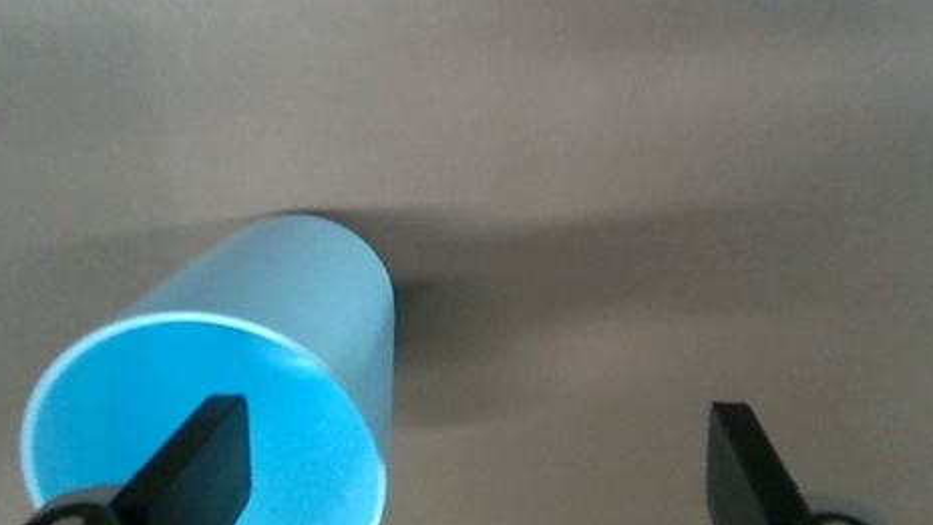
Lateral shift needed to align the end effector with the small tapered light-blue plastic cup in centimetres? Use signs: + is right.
-4.2
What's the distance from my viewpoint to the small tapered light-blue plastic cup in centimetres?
16.3
